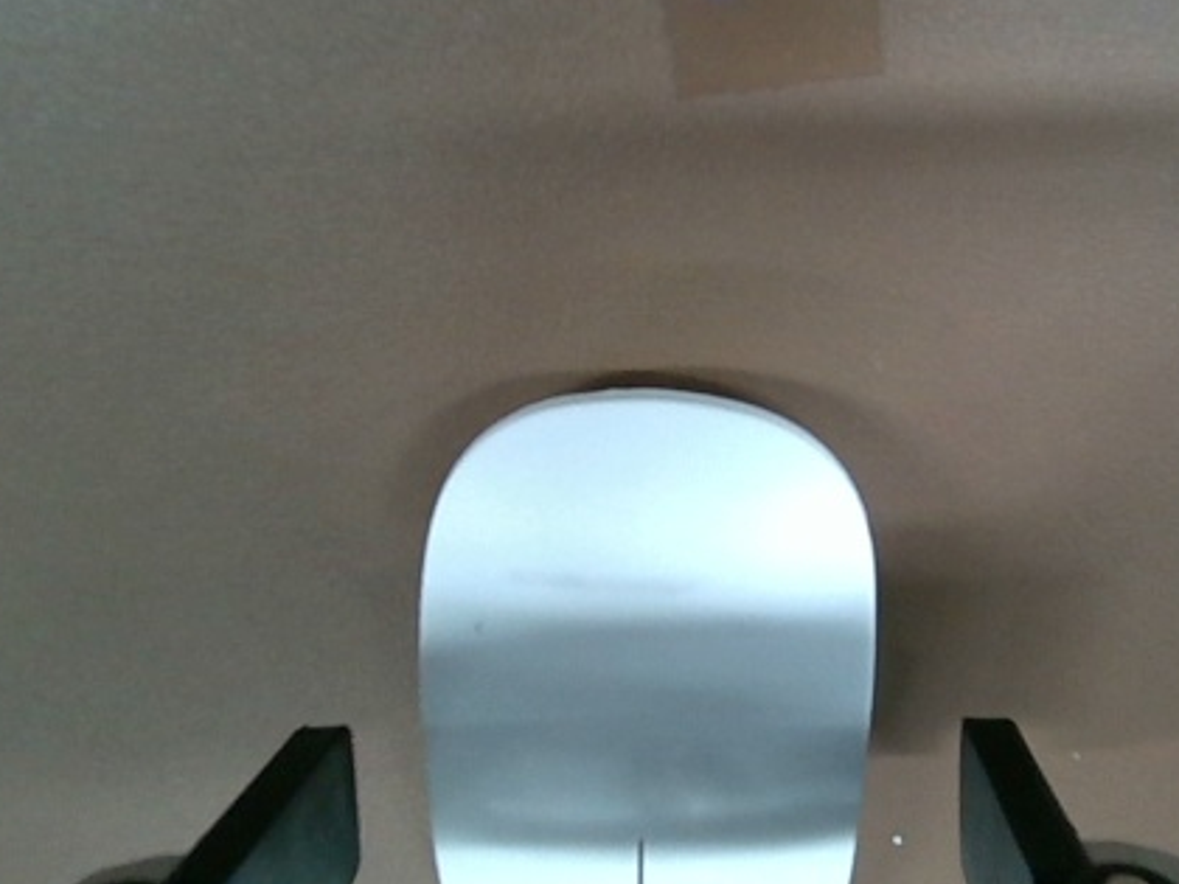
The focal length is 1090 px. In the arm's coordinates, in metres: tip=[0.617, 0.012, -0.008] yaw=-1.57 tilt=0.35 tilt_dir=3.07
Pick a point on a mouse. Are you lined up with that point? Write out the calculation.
Mouse: pixel (652, 691)
Going straight down, the gripper lands at: (661, 748)
Offset right in the picture: about 0.001 m
Offset up in the picture: about 0.021 m
Picture right, in the arm's axes = (cos(yaw), sin(yaw)) = (cos(-1.57), sin(-1.57)) = (0.001, -1.000)
Picture up, in the arm's axes = (-sin(yaw), cos(yaw)) = (1.000, 0.001)
Move = offset right * picture right + offset up * picture up = 0.001 * (0.001, -1.000) + 0.021 * (1.000, 0.001) = (0.021, -0.001) m
Target = tip + move = (0.617, 0.012) + (0.021, -0.001) = (0.638, 0.011) m
Length of the move = sqrt(0.021^2 + (-0.001)^2) = 0.021 m
Lined up (within 0.02 m)? 0.021 >= 0.02, so no
